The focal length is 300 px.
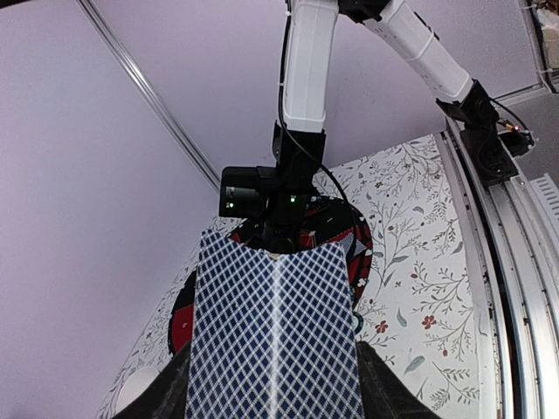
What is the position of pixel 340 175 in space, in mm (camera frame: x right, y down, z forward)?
(155, -75, 721)

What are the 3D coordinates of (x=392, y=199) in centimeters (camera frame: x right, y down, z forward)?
(21.8, -1.1, 53.6)

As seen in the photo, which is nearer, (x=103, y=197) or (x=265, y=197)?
(x=265, y=197)

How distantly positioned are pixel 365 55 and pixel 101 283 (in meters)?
0.826

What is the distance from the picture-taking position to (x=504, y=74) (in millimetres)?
532

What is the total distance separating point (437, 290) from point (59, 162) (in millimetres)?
794

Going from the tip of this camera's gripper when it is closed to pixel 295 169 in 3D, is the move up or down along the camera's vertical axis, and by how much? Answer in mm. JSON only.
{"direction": "up", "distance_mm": 97}

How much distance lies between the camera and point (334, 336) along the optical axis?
0.087 m

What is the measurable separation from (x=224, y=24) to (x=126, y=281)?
0.699 m

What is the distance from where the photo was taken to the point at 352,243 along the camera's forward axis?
49.2 cm

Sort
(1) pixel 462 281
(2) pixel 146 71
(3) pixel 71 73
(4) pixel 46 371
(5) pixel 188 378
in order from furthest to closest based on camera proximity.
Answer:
(2) pixel 146 71 > (3) pixel 71 73 > (4) pixel 46 371 > (1) pixel 462 281 > (5) pixel 188 378

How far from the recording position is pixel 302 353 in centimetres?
8.4

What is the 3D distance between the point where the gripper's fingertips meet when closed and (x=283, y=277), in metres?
0.029

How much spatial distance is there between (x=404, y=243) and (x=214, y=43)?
2.216 ft

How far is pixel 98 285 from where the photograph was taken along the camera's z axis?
1.949ft

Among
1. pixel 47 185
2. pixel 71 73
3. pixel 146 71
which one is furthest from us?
pixel 146 71

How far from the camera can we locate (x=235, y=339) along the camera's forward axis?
8.7cm

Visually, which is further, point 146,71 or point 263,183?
point 146,71

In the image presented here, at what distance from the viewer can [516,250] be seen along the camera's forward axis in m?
0.297

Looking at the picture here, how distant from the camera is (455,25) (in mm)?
513

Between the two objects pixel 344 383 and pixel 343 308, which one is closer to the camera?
pixel 344 383

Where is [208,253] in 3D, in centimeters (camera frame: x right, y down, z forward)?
(-2.6, 1.8, 11.0)

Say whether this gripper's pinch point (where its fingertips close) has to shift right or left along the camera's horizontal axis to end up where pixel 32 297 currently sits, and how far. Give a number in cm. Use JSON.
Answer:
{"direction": "left", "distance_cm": 51.0}

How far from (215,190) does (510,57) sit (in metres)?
0.976

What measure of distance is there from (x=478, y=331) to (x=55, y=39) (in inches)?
43.19

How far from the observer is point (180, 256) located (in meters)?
0.823

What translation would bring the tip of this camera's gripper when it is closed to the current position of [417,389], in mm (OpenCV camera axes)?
(151, 147, 160)
